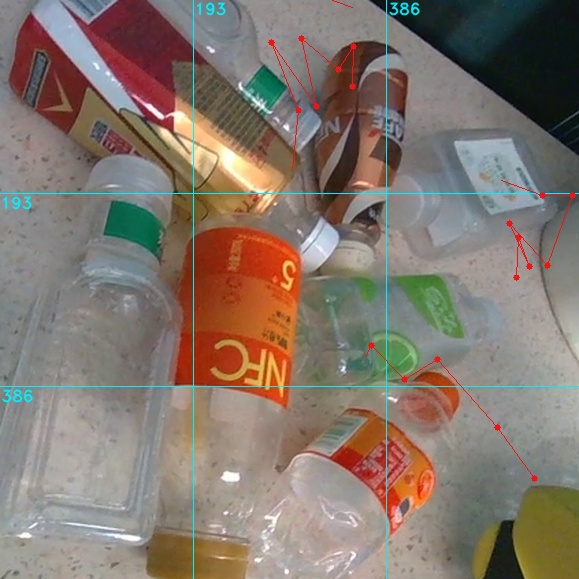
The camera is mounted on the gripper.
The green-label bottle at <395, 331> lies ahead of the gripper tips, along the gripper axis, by 17.2 cm.
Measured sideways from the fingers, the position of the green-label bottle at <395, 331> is 7.3 cm right.
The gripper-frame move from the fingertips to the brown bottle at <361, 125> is 6.7 cm right, 2.8 cm up and 28.4 cm forward.
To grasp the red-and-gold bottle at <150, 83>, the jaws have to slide left.
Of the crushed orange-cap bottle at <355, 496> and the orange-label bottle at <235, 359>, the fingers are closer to the orange-label bottle.
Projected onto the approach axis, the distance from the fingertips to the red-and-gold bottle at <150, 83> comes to 19.0 cm.
